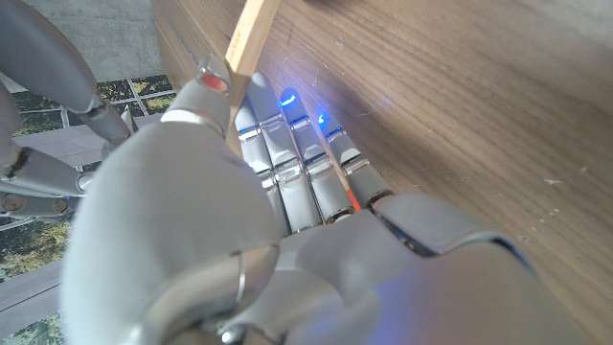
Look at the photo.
(1) How much farther than the spot at 295,175 is the spot at 394,52 from the camera?
Solution: 5.4 cm
(2) Which one's further back, the spot at 462,120 or the spot at 514,82?
Solution: the spot at 462,120
(3) I'm trying to figure out how much farther back the spot at 420,110 is than the spot at 258,120. Any idea?
Solution: 3.5 cm
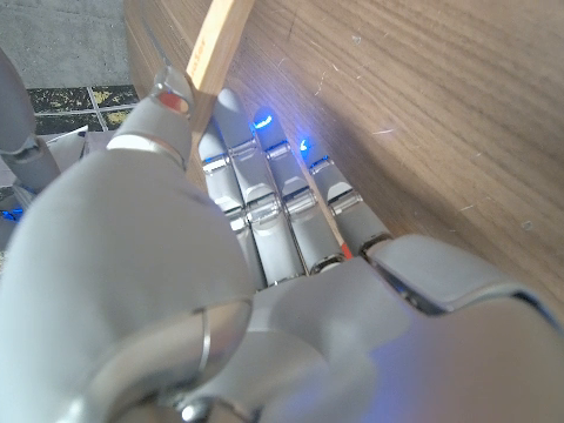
(4) How much farther than the spot at 563,28 is the spot at 147,17 from the camera?
Solution: 46.8 cm
(5) Which one's further back, the spot at 114,59 or the spot at 514,91?
Solution: the spot at 114,59
(6) I'm trying to figure out how much farther back the spot at 344,155 is than the spot at 518,210. Any idea?
Solution: 8.2 cm
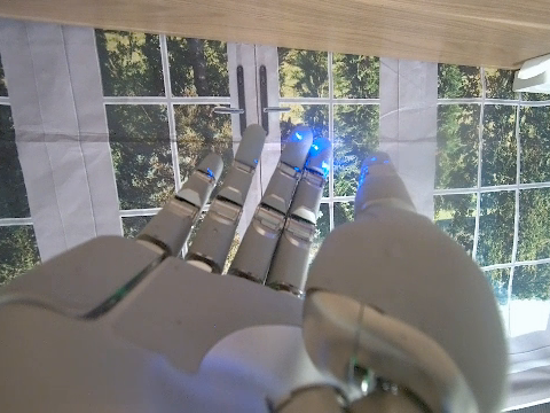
(7) Which one's further back, the spot at 544,382 or the spot at 327,39?
Solution: the spot at 544,382
(8) I'm trying to figure out how much farther back the spot at 465,243 is than the spot at 442,48. Any idea?
Solution: 13.3 cm
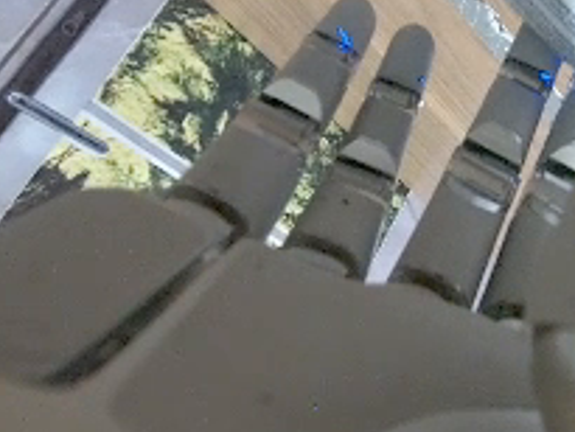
(9) Which one's further back, the spot at 133,352 or the spot at 270,29?
Solution: the spot at 270,29
(10) I'm trying to figure out how much farther back the spot at 46,136 is than the spot at 74,360. Any idea?
Solution: 35.4 cm
